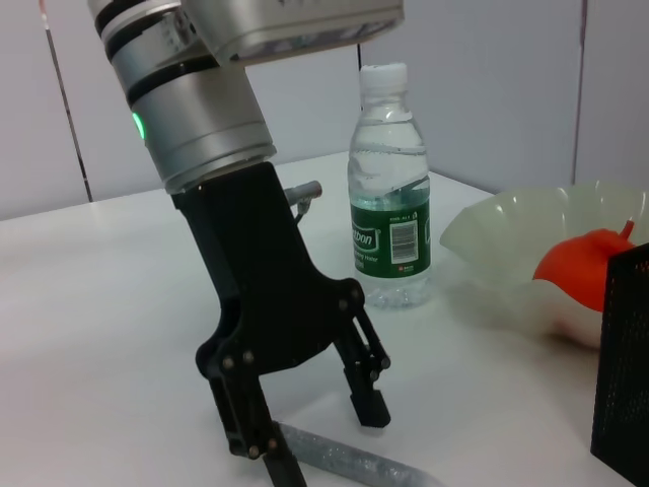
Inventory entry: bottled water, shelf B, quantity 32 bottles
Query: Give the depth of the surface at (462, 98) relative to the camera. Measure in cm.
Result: Its depth is about 71.4 cm.
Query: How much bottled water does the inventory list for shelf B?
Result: 32 bottles
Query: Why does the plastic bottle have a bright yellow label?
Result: The bottle's label is actually green, not yellow.
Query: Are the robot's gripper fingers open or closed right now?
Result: They are open.
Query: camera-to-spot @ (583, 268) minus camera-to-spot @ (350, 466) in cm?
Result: I'd say 8.1 cm.
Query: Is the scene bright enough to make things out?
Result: Yes, the scene is brightly lit, though the picture looks a little soft.
